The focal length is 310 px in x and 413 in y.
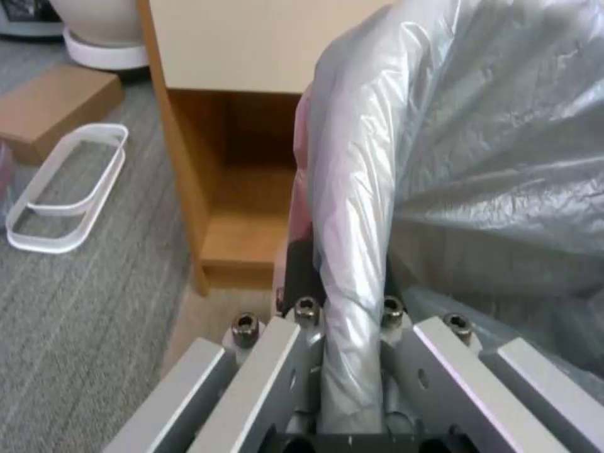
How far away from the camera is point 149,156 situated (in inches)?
29.33

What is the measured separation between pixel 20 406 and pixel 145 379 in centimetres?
15.1

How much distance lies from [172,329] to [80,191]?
0.37 m

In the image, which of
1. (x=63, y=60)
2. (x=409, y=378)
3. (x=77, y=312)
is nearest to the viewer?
(x=409, y=378)

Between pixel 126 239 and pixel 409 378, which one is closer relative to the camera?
pixel 409 378

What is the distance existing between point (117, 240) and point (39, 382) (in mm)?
214

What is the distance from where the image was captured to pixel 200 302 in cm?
51.2

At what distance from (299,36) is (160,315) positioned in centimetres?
38.9

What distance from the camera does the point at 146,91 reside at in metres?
0.92

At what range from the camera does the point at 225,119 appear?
61.9cm

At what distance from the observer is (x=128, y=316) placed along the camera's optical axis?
19.46 inches

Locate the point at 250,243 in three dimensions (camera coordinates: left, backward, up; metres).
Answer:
(0.084, -0.498, -0.022)

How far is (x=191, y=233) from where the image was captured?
0.45m

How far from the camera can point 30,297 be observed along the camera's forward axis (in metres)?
0.50

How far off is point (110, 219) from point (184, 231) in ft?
0.51

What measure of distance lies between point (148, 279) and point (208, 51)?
349 mm

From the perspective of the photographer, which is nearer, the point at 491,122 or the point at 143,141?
the point at 491,122

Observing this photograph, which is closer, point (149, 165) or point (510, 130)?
point (510, 130)

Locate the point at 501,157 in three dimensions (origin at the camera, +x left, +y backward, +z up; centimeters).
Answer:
(-9.9, -15.2, 2.5)

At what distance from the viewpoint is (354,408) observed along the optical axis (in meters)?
0.09

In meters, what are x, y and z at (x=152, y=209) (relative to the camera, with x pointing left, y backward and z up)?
(0.310, -0.639, 0.025)

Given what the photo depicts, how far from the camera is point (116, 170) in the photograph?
692 millimetres

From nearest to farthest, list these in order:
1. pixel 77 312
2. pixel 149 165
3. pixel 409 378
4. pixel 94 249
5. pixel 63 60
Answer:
pixel 409 378 < pixel 77 312 < pixel 94 249 < pixel 149 165 < pixel 63 60
